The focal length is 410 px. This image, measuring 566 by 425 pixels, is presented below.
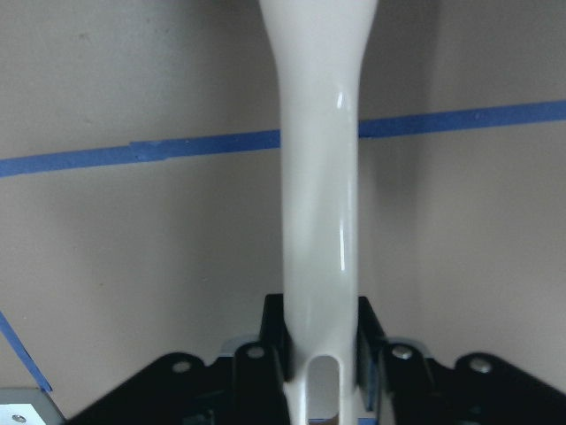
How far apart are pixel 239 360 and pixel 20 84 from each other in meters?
0.18

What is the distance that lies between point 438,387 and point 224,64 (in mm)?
158

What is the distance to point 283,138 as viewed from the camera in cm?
12.9

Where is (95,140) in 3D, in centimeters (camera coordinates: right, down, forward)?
(-10.1, -3.7, 21.4)

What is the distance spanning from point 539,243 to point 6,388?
0.40 metres

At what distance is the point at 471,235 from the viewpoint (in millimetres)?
233

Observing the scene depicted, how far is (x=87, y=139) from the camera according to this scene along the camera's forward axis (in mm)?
214

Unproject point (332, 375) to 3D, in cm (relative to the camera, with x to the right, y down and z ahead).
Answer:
(1.4, 5.3, 13.5)

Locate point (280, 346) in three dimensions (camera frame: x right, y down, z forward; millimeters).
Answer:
(-3, 39, 119)

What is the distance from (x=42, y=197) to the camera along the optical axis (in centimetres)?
23.4

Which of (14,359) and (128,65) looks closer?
(128,65)

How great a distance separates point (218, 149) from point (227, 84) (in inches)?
1.33

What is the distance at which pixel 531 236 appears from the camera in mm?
232

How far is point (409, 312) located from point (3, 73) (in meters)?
0.26

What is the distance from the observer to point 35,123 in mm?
211

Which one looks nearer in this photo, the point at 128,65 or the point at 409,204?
the point at 128,65

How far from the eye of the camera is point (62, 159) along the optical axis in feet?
0.72

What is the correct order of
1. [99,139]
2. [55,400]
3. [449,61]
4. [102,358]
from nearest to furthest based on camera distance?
[449,61] < [99,139] < [102,358] < [55,400]

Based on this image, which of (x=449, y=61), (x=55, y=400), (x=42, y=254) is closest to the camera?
(x=449, y=61)

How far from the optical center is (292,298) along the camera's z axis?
5.15 inches

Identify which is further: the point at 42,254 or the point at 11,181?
the point at 42,254

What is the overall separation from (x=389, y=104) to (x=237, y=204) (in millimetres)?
96

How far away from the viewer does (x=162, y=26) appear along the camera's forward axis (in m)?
0.18
